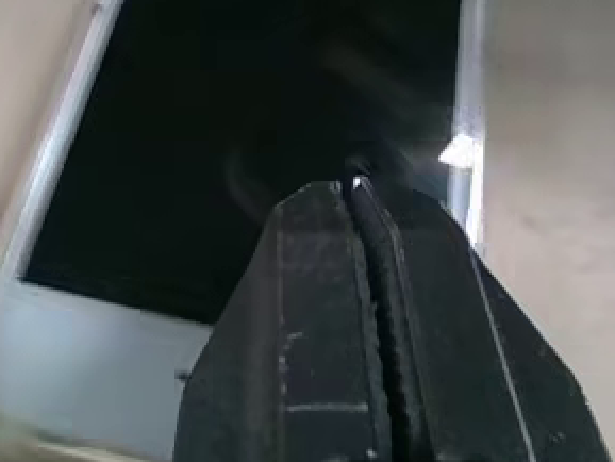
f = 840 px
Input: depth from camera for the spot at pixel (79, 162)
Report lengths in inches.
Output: About 4.2 in.
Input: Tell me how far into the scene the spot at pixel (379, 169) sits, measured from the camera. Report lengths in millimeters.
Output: About 115 mm.
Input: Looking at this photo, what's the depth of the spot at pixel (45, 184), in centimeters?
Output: About 10.4 cm.
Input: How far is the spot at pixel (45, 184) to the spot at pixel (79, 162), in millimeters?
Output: About 5 mm.
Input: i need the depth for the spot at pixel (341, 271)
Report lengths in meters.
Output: About 0.072 m.
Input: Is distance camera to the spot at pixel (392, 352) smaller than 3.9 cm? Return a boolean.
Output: False
